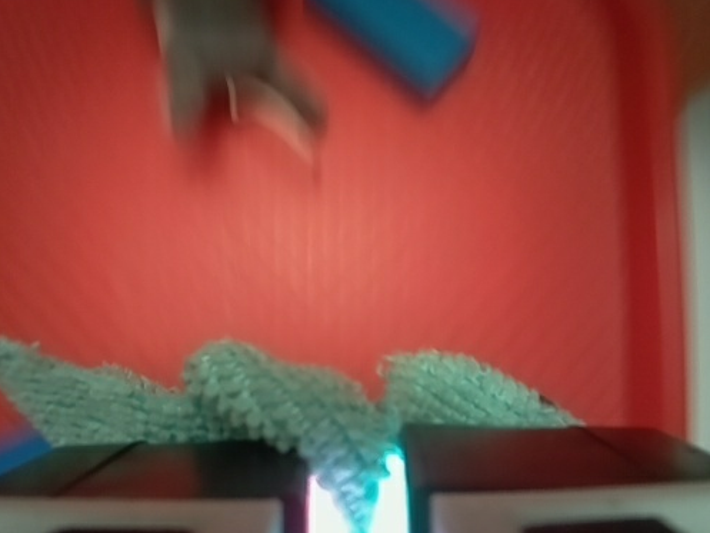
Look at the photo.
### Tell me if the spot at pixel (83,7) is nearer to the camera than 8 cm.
No.

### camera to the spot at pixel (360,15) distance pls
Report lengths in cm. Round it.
18 cm.

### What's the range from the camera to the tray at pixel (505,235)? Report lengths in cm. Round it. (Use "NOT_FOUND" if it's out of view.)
19 cm.

